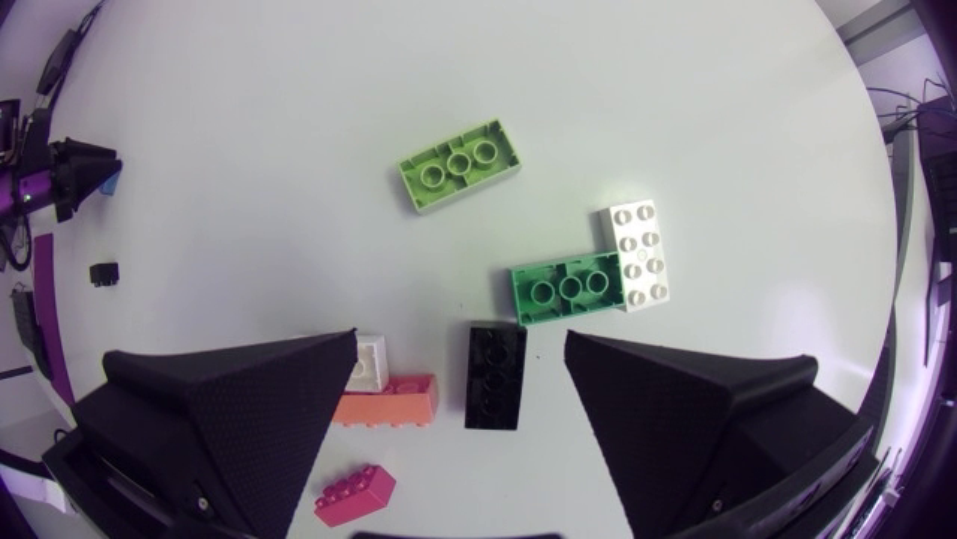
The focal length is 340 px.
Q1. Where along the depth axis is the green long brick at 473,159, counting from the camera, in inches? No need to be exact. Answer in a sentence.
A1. In camera coordinates, the green long brick at 473,159 has a depth of 7 inches.

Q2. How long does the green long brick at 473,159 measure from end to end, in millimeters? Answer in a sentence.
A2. Tip to tip, the green long brick at 473,159 measures about 64 millimeters.

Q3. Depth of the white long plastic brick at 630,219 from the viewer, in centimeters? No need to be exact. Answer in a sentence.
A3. The z-distance from the camera to the white long plastic brick at 630,219 is 18 centimeters.

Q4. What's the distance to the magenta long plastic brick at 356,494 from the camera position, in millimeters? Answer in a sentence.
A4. The camera is separated from the magenta long plastic brick at 356,494 by 176 millimeters.

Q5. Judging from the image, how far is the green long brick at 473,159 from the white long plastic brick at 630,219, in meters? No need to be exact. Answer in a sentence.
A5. Going straight from the green long brick at 473,159 to the white long plastic brick at 630,219 covers 0.10 meters.

